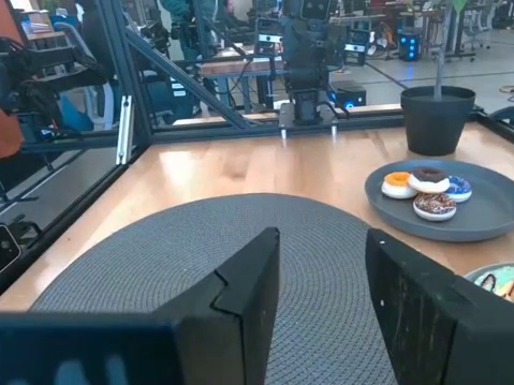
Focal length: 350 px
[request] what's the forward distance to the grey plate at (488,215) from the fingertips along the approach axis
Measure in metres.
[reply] about 0.286 m
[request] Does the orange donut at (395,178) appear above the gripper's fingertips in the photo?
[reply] yes
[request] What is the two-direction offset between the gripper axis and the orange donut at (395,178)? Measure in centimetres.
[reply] right: 12.7 cm and down: 9.2 cm
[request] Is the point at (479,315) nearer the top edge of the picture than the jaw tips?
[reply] no
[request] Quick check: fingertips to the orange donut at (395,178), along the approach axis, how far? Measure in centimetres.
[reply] about 35.3 cm
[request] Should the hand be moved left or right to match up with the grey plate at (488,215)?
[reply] right
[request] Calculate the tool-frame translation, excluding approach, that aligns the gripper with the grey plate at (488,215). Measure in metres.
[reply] right: 0.224 m and down: 0.116 m
